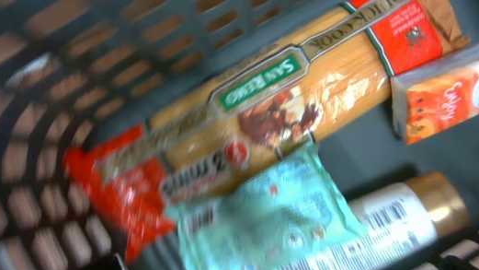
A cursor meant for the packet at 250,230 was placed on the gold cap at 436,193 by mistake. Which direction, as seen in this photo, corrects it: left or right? left
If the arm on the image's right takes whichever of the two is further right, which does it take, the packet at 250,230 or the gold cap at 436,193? the gold cap
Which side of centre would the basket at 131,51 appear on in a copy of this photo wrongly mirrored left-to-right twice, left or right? left
